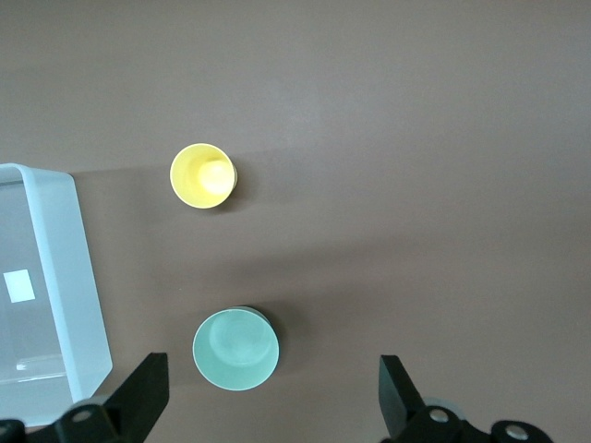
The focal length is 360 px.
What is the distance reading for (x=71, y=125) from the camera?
19.51 inches

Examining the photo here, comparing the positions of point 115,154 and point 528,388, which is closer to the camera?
point 115,154

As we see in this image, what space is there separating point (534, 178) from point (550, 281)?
15.7 centimetres

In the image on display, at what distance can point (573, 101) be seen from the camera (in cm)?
49.5

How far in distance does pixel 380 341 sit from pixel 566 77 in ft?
1.496

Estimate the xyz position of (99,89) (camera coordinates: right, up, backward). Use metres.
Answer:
(-0.274, 0.188, -0.489)

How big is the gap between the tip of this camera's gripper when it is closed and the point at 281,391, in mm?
437

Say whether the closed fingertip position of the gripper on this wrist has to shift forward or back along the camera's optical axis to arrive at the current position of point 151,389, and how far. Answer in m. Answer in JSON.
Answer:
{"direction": "back", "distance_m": 0.031}

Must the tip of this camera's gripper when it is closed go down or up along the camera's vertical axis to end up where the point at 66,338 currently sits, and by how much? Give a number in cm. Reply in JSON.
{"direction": "down", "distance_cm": 7.6}

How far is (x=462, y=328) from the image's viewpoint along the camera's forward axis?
0.540 metres

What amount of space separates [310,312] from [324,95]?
1.027 ft

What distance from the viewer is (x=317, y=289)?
1.742ft

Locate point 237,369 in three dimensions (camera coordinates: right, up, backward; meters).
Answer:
(-0.091, -0.217, -0.537)

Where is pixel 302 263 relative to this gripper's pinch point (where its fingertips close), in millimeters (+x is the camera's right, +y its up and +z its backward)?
(16, 7, -361)

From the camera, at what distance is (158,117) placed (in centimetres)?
49.5

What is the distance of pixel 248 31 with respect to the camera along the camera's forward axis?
480mm

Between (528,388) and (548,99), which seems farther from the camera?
(528,388)

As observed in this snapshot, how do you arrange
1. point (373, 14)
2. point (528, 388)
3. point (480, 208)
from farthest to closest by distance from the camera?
point (528, 388) > point (480, 208) > point (373, 14)

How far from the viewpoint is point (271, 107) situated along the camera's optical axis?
494mm

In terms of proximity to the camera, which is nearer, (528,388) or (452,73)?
(452,73)

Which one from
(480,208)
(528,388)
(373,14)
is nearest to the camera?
(373,14)

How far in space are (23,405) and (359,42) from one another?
0.718m

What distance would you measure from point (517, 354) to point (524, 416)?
0.106 metres

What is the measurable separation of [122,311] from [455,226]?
0.509m

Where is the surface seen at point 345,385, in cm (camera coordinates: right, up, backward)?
(7.4, -24.8, -55.3)

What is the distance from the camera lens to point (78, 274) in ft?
1.582

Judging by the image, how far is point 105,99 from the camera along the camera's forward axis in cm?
49.1
